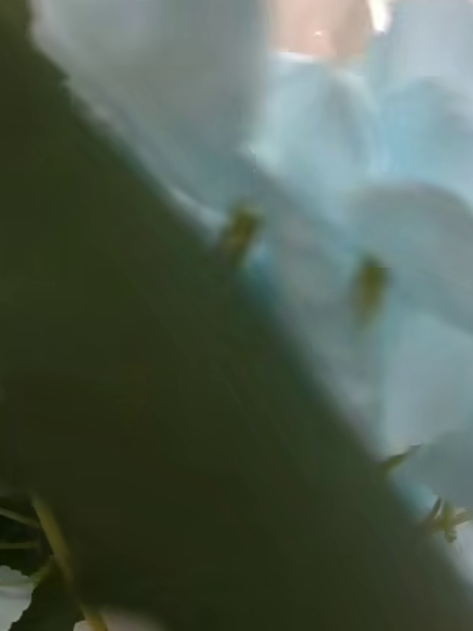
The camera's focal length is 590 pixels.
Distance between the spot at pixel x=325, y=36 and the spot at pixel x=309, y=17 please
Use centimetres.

1.2 centimetres.

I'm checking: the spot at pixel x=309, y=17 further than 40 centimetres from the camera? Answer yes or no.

No.

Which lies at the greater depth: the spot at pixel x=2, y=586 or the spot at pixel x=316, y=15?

The spot at pixel x=316, y=15.

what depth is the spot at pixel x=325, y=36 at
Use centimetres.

27.4 centimetres.

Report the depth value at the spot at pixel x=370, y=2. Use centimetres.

25.6 centimetres.

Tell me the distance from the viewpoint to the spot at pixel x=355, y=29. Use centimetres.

25.6 centimetres.

